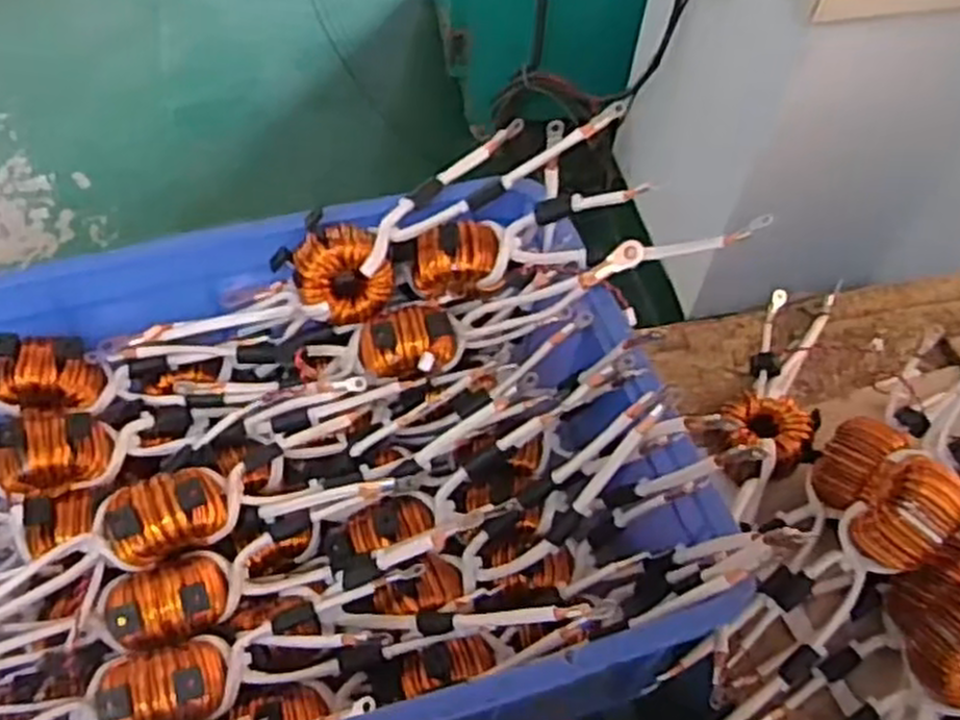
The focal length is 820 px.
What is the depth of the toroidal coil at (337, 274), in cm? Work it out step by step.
Edges: (291, 274), (395, 274)
Physical size ≈ 8.6 cm
Size in pixels = 395 − 291 = 104 px
Depth = focal length × physical size ÷ size in pixels = 820 × 8.6 ÷ 104 = 67.8 cm
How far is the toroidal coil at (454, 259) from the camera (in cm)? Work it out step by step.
Edges: (410, 256), (499, 256)
Physical size ≈ 7.6 cm
Size in pixels = 499 − 410 = 89 px
Depth = focal length × physical size ÷ size in pixels = 820 × 7.6 ÷ 89 = 70.0 cm
